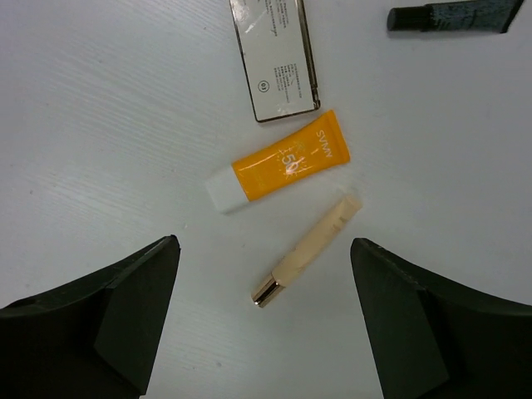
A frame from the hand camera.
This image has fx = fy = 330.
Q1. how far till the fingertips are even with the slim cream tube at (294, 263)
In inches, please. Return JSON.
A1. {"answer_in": 2.3}

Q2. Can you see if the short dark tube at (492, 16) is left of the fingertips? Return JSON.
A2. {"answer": false}

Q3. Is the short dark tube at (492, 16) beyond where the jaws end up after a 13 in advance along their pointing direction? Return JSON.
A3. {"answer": false}

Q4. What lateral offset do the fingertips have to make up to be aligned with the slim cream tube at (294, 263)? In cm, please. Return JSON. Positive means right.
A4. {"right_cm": 2.6}

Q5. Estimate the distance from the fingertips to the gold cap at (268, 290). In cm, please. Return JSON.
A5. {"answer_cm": 15.0}

